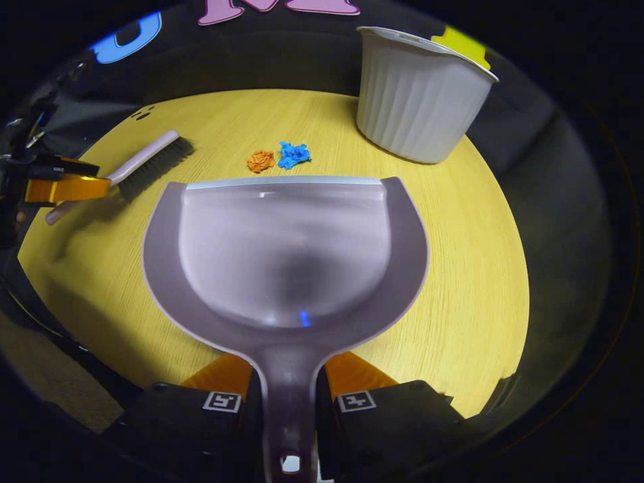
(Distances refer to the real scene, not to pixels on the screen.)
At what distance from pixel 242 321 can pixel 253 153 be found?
0.268 m

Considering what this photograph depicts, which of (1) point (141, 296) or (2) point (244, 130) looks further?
(2) point (244, 130)

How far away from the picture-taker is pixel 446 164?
1.083 feet

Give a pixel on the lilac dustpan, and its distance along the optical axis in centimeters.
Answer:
(286, 255), 16.9 centimeters

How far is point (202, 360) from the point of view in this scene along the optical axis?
146 millimetres

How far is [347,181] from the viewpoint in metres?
0.180

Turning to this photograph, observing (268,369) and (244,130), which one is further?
(244,130)

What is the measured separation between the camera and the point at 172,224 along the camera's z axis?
149 mm

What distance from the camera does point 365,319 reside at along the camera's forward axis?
0.139m

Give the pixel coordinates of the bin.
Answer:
[416, 94]

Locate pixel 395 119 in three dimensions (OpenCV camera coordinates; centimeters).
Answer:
(11.4, -19.7, 24.9)

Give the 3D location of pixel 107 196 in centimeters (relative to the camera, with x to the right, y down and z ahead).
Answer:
(-37.0, -9.7, 22.6)

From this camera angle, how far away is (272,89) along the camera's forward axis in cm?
45.1

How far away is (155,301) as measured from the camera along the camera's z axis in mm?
98

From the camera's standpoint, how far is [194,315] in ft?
0.387

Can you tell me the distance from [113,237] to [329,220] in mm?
294

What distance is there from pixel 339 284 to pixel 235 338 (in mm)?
90

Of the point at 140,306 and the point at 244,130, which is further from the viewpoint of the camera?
the point at 244,130

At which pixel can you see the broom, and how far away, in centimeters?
(139, 168), 21.3 centimeters
